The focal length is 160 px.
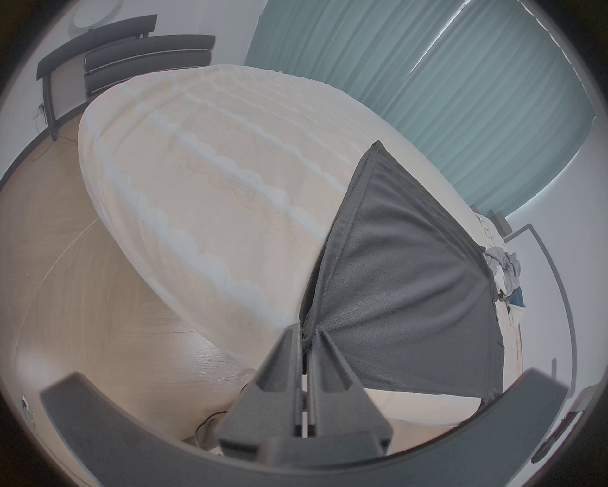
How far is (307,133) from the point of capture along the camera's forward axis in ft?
0.729

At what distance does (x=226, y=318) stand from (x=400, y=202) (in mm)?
282

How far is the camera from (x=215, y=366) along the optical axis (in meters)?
0.364

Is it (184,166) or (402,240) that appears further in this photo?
(402,240)

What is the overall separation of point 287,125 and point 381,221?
19.3cm

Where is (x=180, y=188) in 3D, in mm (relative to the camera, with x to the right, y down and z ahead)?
(-91, -42, 102)

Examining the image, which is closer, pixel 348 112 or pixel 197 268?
pixel 197 268

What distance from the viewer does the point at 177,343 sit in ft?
1.130

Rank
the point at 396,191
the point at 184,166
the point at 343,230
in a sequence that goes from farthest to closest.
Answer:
the point at 396,191
the point at 343,230
the point at 184,166

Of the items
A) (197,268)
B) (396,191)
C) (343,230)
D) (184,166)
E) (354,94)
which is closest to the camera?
(197,268)

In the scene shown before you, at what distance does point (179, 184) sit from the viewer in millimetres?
102

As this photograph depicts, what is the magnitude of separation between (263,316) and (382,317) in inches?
4.26

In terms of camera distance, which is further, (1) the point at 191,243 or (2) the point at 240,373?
(2) the point at 240,373

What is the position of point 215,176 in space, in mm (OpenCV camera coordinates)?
(-71, -55, 118)

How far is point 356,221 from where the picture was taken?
0.174 meters

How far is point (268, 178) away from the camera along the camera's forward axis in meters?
0.139

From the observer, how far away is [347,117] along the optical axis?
1.344ft

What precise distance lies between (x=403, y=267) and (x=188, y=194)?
0.742ft

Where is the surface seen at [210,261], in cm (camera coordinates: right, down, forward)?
(-5.6, 1.0, 9.2)

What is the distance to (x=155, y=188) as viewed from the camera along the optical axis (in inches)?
3.72

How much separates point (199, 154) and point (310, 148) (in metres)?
0.137

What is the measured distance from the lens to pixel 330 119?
321 millimetres

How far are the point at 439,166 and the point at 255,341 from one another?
185.5 cm
